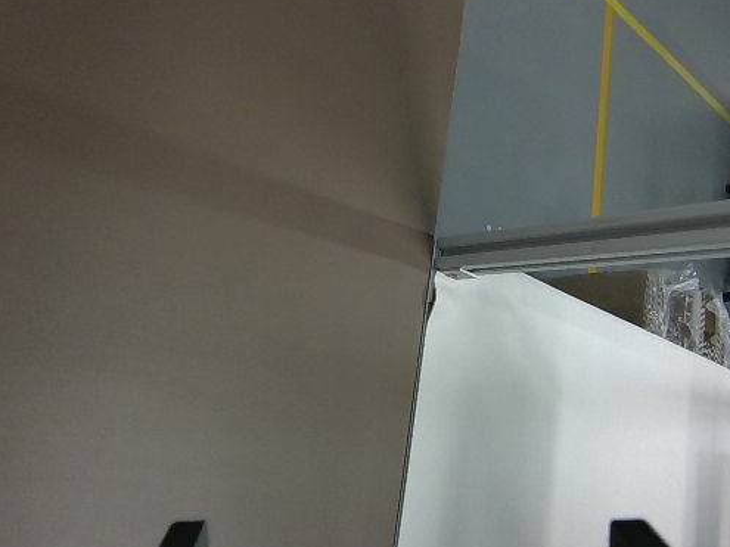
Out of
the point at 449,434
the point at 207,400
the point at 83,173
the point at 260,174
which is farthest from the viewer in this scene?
the point at 449,434

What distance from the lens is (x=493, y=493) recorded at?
684 millimetres

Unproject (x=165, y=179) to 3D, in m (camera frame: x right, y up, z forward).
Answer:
(-0.133, 0.063, 0.453)

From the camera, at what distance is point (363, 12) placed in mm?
607

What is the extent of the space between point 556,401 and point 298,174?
432mm

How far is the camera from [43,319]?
1.282ft

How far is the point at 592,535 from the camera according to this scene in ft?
2.66

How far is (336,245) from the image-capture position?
0.55 meters

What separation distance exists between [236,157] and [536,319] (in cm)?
42.1

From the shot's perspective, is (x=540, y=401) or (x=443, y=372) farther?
(x=540, y=401)

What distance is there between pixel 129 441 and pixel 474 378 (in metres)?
0.37

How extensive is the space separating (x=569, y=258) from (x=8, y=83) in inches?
16.22

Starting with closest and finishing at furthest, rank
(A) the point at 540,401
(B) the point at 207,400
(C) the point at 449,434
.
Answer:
(B) the point at 207,400 < (C) the point at 449,434 < (A) the point at 540,401

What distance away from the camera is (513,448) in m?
0.72

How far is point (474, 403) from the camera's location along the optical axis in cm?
67.8

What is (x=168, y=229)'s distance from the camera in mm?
451

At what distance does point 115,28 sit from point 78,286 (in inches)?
6.74

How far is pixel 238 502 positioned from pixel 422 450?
205 mm

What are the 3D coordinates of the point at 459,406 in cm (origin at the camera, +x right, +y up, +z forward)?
(9.1, -12.9, 66.1)

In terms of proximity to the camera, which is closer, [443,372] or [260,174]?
[260,174]

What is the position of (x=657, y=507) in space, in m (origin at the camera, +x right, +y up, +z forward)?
(0.401, -0.322, 0.937)

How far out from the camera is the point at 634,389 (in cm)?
91.8

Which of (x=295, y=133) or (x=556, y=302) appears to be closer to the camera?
(x=295, y=133)
